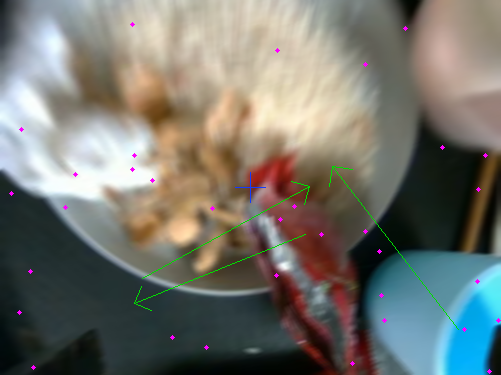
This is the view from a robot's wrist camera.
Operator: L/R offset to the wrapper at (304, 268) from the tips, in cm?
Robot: right 0.3cm
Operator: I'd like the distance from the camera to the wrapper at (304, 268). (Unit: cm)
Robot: around 15.9cm
